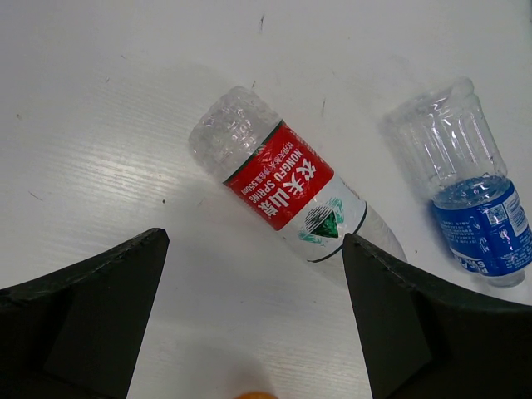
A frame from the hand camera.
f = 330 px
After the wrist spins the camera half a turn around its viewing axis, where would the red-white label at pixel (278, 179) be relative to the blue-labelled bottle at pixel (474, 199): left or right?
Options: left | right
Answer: right
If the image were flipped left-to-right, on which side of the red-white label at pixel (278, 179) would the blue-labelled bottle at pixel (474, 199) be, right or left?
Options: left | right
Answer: left
